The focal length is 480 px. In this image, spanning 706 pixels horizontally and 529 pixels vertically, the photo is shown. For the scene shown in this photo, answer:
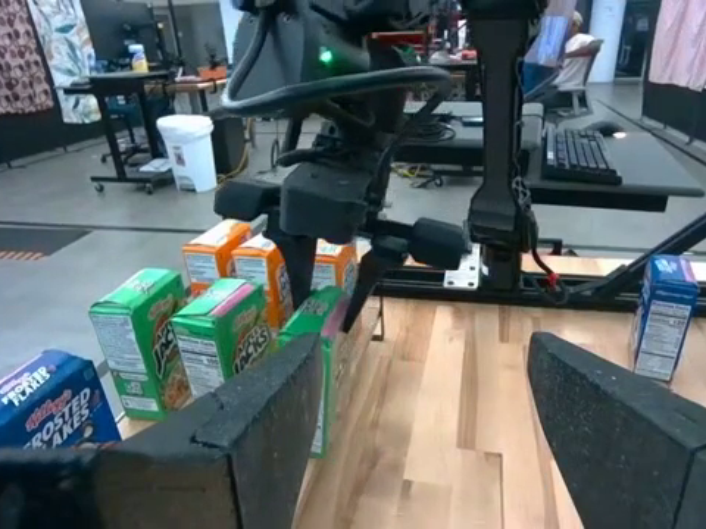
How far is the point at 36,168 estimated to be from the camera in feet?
17.195

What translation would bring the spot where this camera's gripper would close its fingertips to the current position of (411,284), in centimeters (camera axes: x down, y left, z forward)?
(1.0, -7.2, 61.4)

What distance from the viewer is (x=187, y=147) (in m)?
4.039

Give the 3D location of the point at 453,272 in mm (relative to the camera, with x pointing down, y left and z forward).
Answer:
(13, -157, 731)

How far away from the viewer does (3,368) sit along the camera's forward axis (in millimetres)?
2122

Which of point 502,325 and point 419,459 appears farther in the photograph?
point 502,325

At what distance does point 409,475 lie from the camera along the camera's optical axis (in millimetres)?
425

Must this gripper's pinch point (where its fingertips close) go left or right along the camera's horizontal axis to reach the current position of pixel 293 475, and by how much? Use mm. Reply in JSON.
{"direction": "left", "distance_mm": 28}

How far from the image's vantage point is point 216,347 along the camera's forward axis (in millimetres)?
377

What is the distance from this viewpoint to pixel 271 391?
7.5 cm

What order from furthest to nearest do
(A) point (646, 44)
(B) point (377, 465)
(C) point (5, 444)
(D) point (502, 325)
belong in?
1. (A) point (646, 44)
2. (D) point (502, 325)
3. (B) point (377, 465)
4. (C) point (5, 444)

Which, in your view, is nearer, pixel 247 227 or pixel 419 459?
pixel 419 459

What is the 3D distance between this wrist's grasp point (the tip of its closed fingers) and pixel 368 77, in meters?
0.215

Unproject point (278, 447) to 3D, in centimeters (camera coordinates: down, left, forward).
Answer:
(2.9, 1.2, 7.6)

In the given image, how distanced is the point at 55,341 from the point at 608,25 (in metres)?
6.073

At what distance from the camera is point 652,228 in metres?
2.934

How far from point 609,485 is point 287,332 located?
288mm

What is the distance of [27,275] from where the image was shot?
2.940 metres

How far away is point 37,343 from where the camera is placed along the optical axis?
7.493 feet

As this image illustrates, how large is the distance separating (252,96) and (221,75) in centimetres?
505.5

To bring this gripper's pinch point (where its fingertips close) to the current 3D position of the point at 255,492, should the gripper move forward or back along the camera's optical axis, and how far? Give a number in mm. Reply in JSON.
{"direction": "back", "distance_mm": 41}

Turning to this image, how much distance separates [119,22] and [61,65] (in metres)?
1.718

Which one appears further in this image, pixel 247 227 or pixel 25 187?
pixel 25 187

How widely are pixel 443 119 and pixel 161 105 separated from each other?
421.2 cm

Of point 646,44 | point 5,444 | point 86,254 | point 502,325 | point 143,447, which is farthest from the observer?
point 646,44

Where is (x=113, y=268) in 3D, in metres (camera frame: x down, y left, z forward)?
(0.023, 1.433, 2.952)

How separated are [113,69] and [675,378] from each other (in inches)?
188.17
